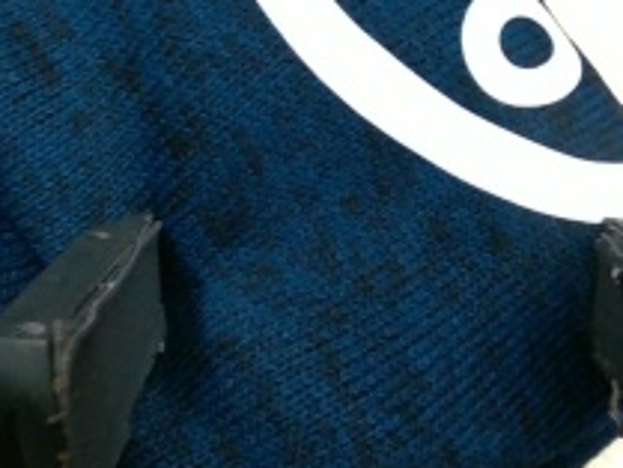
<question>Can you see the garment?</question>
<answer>yep</answer>
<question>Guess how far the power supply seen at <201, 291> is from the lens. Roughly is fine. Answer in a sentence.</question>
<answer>I can't tell, because I don't see any power supply.</answer>
